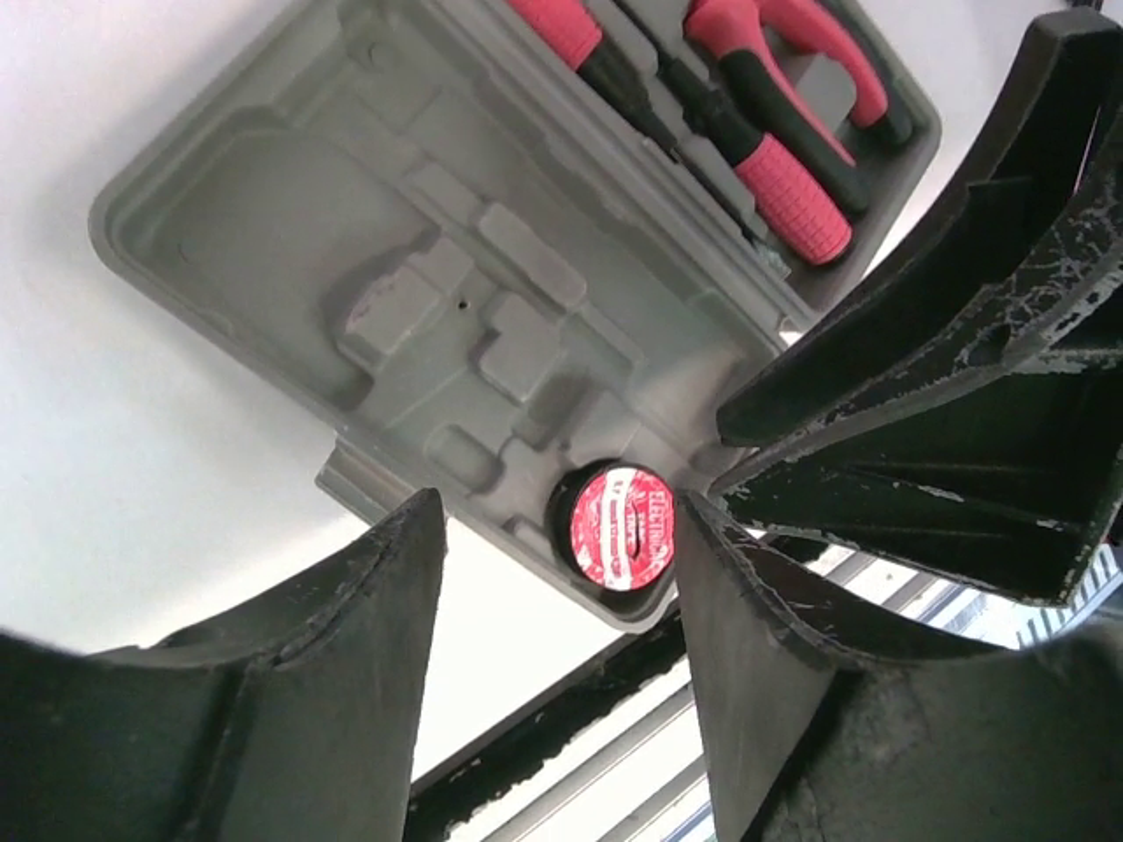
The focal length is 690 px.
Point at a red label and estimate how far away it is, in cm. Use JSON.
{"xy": [622, 530], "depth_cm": 23.1}
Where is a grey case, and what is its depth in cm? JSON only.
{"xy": [399, 211], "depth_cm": 21.5}
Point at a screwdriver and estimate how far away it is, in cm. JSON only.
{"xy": [793, 202], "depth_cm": 25.6}
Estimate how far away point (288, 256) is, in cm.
20.2
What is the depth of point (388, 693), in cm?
10.1
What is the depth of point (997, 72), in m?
0.337
